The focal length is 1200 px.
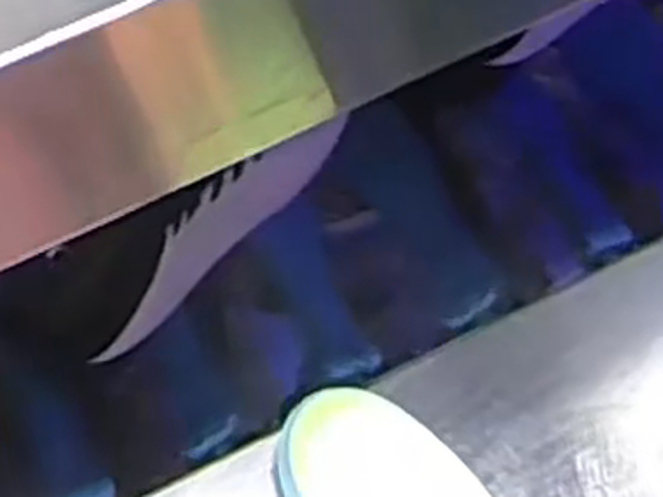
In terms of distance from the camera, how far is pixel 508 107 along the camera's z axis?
0.90 metres

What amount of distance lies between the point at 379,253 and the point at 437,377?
0.16m

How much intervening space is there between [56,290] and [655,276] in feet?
1.27

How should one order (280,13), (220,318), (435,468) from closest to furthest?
(435,468)
(280,13)
(220,318)

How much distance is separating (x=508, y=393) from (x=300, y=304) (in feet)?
0.55

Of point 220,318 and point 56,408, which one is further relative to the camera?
point 220,318

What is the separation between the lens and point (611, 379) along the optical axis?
732 mm

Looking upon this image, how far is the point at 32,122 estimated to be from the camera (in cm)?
86.4

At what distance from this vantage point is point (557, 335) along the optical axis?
0.74 metres

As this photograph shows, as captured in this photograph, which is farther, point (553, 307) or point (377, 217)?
point (377, 217)

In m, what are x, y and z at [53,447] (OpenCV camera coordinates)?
(-0.186, 0.133, 0.798)

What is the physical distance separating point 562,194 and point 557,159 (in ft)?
0.08

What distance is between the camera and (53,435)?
0.80 m

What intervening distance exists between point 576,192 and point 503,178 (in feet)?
0.26

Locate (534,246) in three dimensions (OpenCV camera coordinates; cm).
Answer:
(15.6, -0.1, 92.4)

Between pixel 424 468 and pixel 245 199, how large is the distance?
8.72 inches

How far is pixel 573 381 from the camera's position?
0.73 metres

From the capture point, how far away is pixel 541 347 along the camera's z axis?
741mm

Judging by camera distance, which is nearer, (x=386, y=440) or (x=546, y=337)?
(x=386, y=440)

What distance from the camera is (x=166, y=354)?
2.626ft

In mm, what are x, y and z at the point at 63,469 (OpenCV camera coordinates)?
(-179, 148, 795)

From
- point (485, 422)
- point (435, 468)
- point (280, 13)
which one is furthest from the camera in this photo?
point (280, 13)

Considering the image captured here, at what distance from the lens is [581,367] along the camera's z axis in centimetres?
73.5
